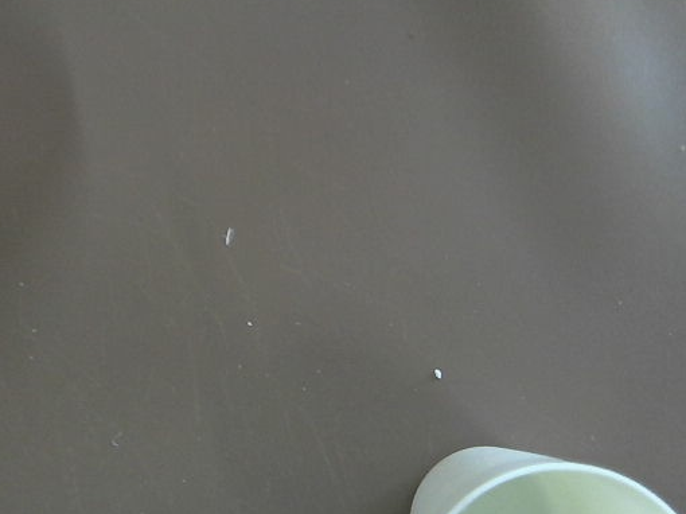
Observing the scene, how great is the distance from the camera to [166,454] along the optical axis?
0.24 m

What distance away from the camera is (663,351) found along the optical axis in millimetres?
249

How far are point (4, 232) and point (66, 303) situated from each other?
4.0cm

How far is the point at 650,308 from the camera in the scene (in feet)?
0.83

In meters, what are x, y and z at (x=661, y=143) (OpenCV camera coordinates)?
(0.131, -0.047, 0.262)

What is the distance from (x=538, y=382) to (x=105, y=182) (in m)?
0.19

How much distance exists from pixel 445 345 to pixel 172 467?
115mm

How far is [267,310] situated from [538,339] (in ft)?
0.35

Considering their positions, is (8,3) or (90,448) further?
(8,3)

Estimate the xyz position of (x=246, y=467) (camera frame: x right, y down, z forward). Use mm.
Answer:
(-37, 80, 237)

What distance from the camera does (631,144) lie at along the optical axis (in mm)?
262

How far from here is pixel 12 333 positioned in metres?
0.24

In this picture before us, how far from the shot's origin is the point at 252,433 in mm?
239

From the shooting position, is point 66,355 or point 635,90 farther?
point 635,90

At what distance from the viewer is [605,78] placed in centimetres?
26.6

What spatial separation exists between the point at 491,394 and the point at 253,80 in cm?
16.0

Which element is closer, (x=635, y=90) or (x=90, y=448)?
(x=90, y=448)

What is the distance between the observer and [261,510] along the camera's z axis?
0.771ft

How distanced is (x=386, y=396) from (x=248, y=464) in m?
0.06

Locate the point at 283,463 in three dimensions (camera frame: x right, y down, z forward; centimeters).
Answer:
(-2.3, 7.9, 23.8)

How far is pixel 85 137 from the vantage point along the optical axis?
256 millimetres
